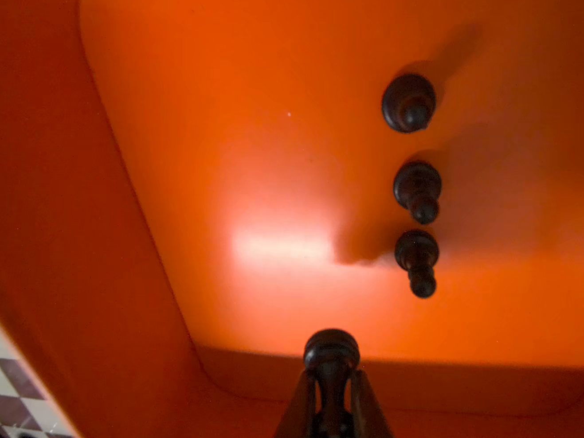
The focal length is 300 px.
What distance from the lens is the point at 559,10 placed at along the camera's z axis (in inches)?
2.73

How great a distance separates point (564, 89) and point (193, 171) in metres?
0.12

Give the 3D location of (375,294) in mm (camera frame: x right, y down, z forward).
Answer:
(35, 29, 121)

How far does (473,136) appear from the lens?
87mm

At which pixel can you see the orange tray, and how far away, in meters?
[261, 137], 0.105 meters

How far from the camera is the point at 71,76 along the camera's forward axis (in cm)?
10.5

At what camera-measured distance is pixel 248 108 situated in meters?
0.10

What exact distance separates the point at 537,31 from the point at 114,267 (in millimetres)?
151

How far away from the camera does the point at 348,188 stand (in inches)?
4.13

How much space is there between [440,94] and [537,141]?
0.108 feet

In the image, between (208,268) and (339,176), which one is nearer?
(339,176)

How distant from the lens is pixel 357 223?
10.9 cm

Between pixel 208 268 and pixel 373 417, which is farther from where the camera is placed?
pixel 208 268

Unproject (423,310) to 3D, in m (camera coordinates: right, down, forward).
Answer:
(0.055, 0.035, 0.118)

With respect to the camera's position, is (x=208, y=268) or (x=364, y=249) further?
(x=208, y=268)

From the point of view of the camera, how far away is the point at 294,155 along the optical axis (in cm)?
10.5

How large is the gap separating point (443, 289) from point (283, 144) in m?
0.08

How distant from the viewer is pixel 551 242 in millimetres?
94
